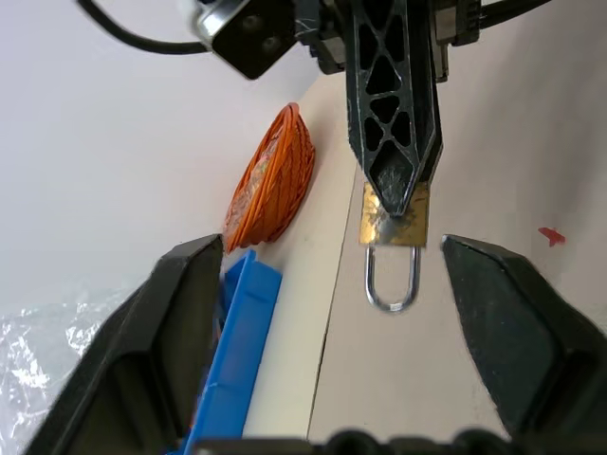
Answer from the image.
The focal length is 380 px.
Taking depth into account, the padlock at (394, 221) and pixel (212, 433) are 15 inches apart.
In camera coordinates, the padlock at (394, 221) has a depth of 5 inches.
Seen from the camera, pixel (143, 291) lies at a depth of 3 inches.
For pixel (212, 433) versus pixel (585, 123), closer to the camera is pixel (585, 123).
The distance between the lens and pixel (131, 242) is 26 inches.
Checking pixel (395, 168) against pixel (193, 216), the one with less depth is pixel (395, 168).
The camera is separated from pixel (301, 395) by 13 inches.
